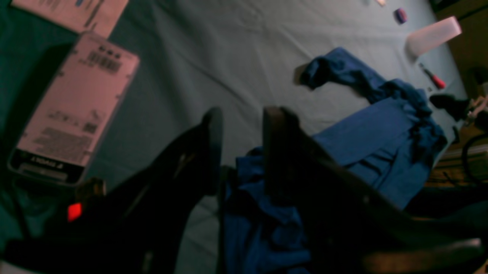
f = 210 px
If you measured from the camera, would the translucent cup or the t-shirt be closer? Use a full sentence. The translucent cup and the t-shirt differ in depth, and the closer of them is the t-shirt.
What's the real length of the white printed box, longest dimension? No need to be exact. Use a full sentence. The longest measurement of the white printed box is around 13 centimeters.
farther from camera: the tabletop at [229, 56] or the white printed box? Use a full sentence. As for the tabletop and the white printed box, the farther away is the tabletop.
